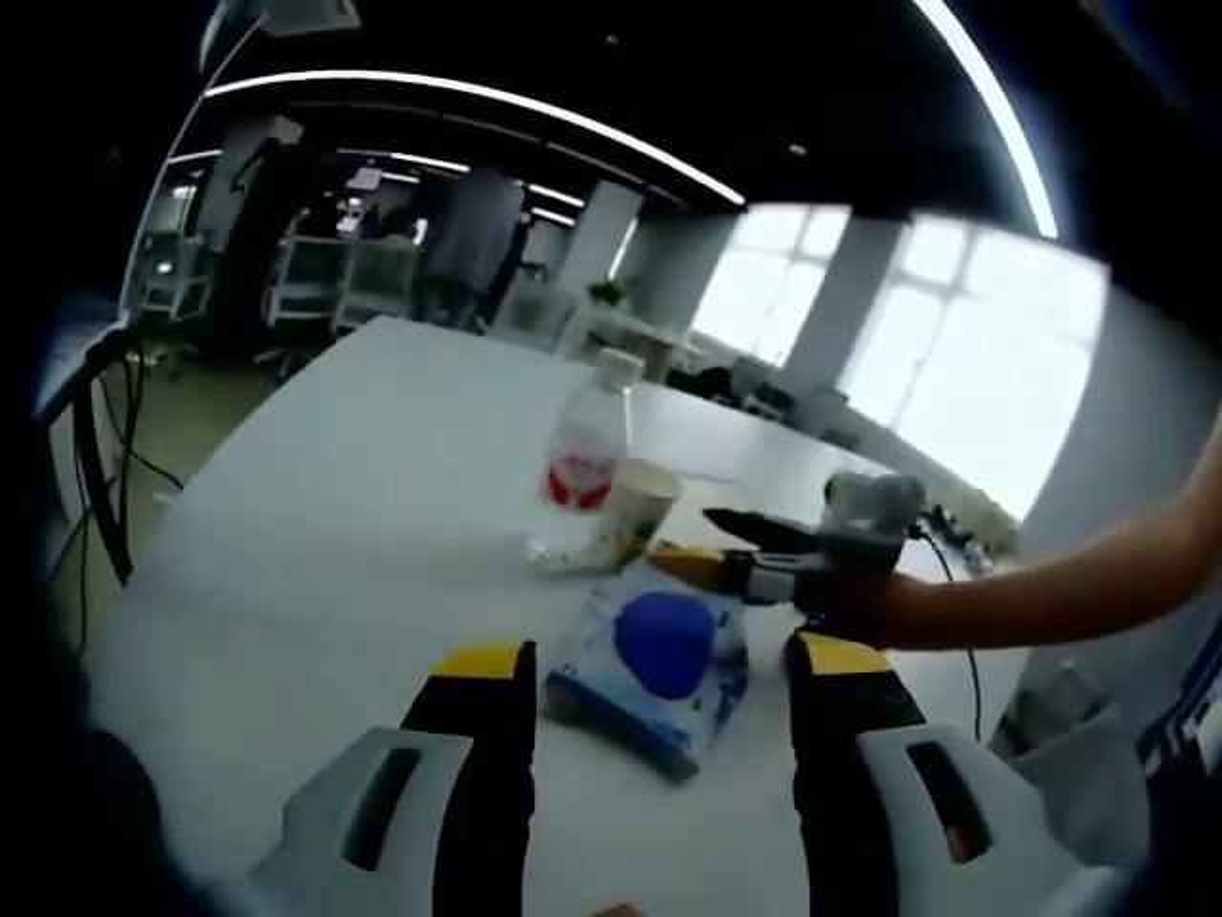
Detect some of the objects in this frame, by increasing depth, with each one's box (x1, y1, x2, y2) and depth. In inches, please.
- blue white plastic packet: [544, 560, 748, 779]; 10.0 in
- clear plastic bottle: [527, 348, 643, 571]; 10.8 in
- paper cup: [598, 458, 682, 564]; 12.8 in
- office chair: [330, 241, 418, 336]; 65.4 in
- office chair: [481, 273, 577, 353]; 81.6 in
- green potted plant: [588, 277, 628, 309]; 138.5 in

